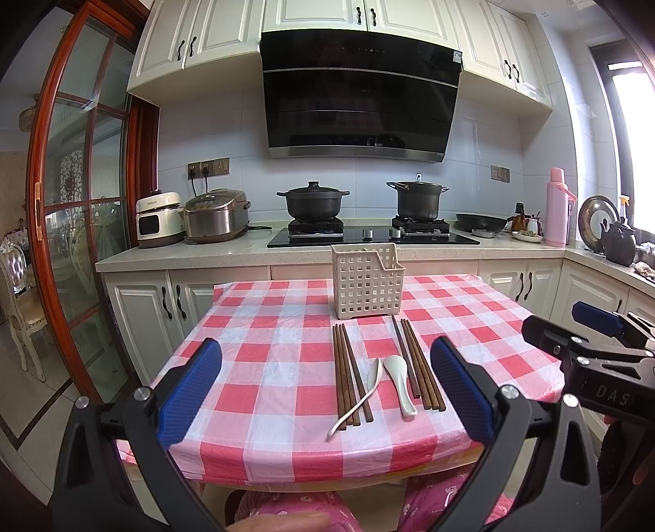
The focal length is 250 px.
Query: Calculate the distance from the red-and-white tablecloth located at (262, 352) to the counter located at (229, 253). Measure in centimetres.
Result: 43.9 centimetres
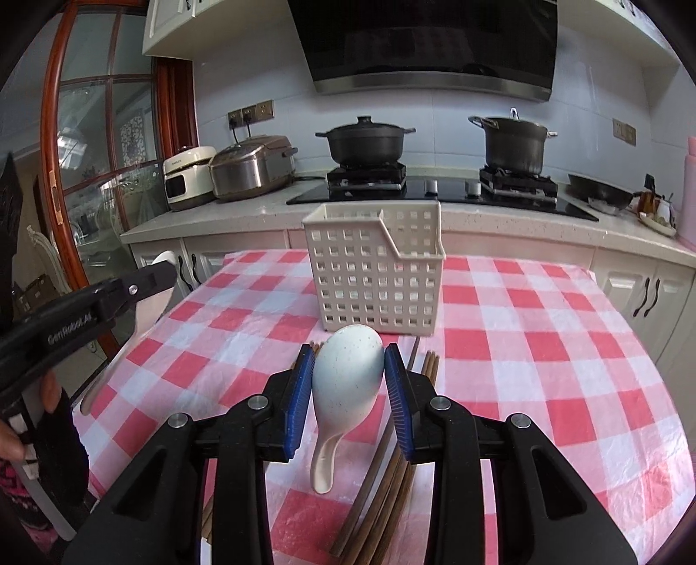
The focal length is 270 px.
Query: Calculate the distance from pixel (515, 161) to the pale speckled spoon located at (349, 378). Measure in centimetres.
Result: 74.7 centimetres
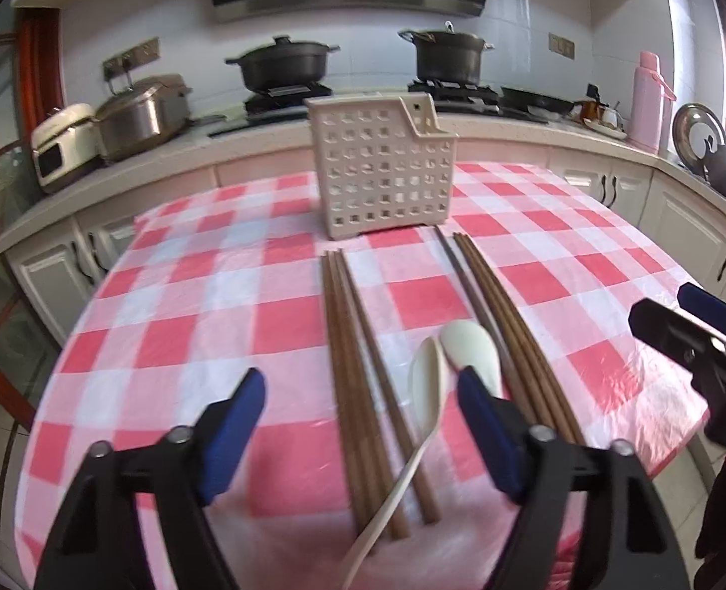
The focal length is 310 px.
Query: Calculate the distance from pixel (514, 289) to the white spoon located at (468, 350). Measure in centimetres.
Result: 9.8 centimetres
